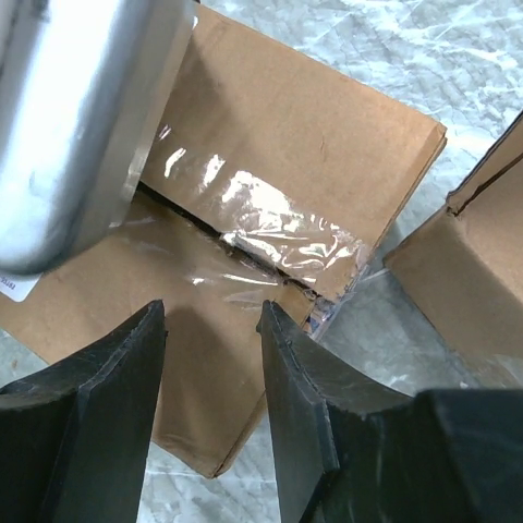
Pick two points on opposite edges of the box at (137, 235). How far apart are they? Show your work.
Real span ≈ 14.5 cm
Opposite edges: (53, 361), (271, 39)
Apparent span = √((271 - 53)² + (361 - 39)²) = 389 px
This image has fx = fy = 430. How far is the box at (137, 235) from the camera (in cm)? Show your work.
Depth = focal length × real span / apparent span = 430 × 14.5 / 389 = 16.0 cm
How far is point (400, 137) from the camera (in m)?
0.15
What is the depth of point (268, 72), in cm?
15.8
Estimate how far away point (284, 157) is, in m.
0.15
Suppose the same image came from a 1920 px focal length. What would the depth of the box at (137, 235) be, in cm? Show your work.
Depth = focal length × real span / apparent span = 1920 × 14.5 / 389 = 71.6 cm
